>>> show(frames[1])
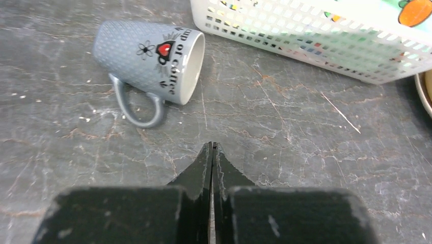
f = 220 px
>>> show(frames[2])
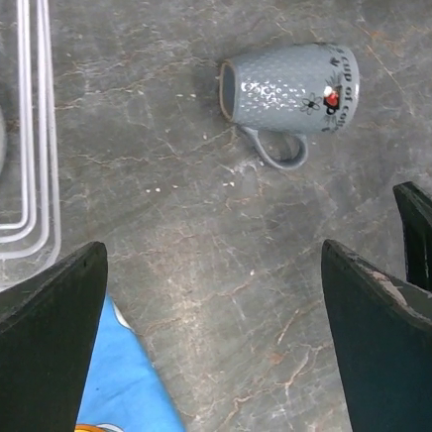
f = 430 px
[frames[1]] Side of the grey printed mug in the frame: left.
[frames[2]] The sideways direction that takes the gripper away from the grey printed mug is left.
